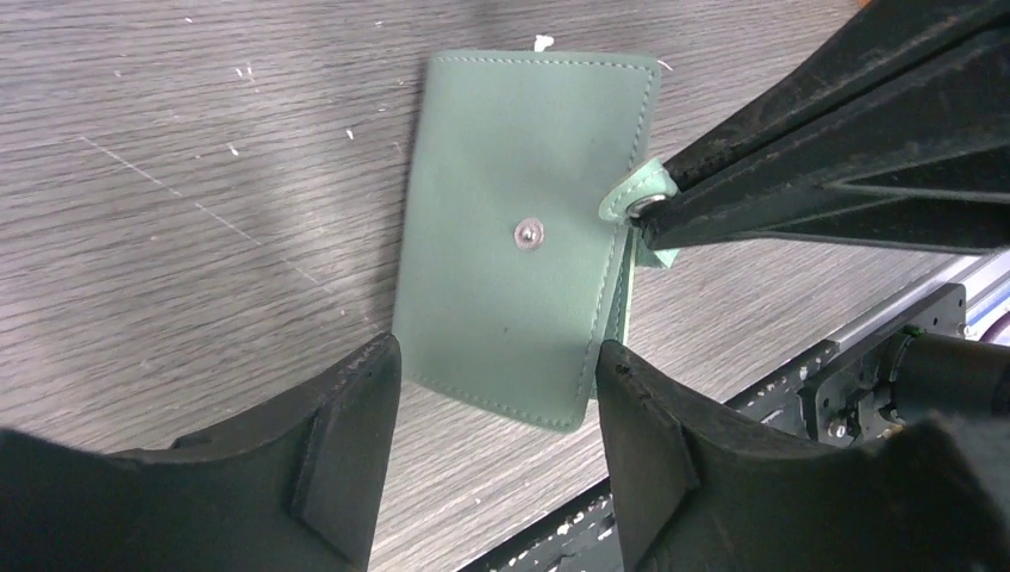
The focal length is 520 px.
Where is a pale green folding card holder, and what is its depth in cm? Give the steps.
Pixel: (524, 249)
Edges: (517, 419), (557, 53)
Size in pixels = √((557 - 517)² + (419 - 53)²) = 368 px
True size ≈ 10.3 cm
Depth = focal length × true size / size in pixels = 520 × 10.3 / 368 = 14.6 cm
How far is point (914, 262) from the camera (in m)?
0.366
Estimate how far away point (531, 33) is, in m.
0.192
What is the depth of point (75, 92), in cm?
13.0
